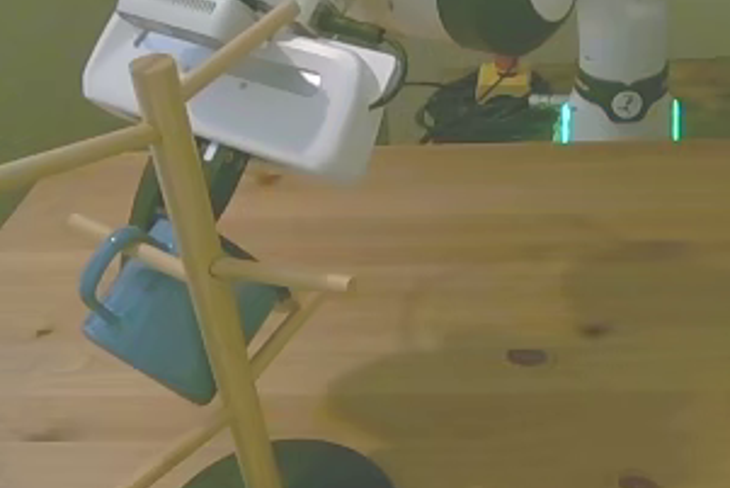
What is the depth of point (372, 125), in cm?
53.7
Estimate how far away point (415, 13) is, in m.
0.627
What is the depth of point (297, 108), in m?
0.528
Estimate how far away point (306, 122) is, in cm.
52.2
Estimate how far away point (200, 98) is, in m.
0.553
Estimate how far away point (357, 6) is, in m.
0.650
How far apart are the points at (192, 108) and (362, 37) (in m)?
0.106
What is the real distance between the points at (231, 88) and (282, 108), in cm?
3.9
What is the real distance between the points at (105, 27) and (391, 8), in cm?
17.9
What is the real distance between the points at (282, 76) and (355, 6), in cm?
12.9
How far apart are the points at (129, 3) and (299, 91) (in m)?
0.144
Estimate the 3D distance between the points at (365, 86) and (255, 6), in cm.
8.6
